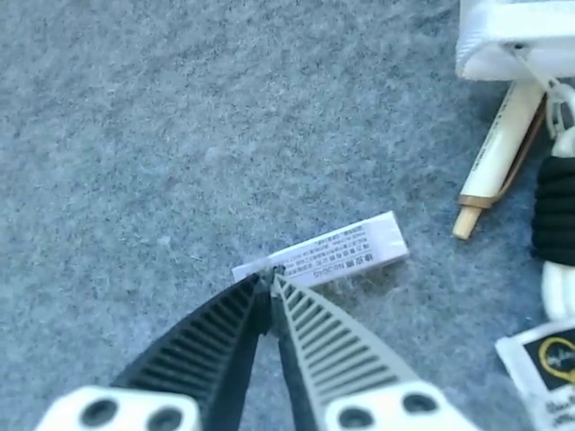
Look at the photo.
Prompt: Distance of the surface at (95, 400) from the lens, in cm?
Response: Roughly 7.3 cm

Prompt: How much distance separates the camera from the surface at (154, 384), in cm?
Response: Roughly 8.0 cm

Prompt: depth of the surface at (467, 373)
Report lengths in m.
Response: Roughly 0.132 m

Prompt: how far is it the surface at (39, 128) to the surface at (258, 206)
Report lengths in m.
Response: Roughly 0.124 m

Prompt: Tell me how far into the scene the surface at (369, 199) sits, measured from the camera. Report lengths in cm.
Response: Roughly 15.0 cm

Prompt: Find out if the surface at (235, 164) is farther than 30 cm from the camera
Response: No

